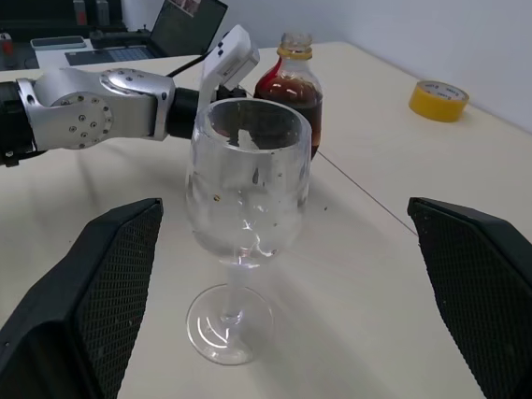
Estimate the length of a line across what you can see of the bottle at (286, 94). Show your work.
Actual size: about 6.3 cm
Opposite edges: (254, 93), (323, 96)
Apparent size = sqrt((323 - 254)^2 + (96 - 93)^2) = 69 px
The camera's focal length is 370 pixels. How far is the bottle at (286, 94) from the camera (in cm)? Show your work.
Distance from the camera = focal length * actual size / apparent size = 370 * 6.3 / 69 = 33.8 cm
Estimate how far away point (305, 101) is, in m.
0.327
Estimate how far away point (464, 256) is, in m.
0.077
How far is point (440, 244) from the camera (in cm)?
8.6
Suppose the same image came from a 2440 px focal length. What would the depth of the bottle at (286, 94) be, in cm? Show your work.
Distance from the camera = focal length * actual size / apparent size = 2440 * 6.3 / 69 = 222.8 cm
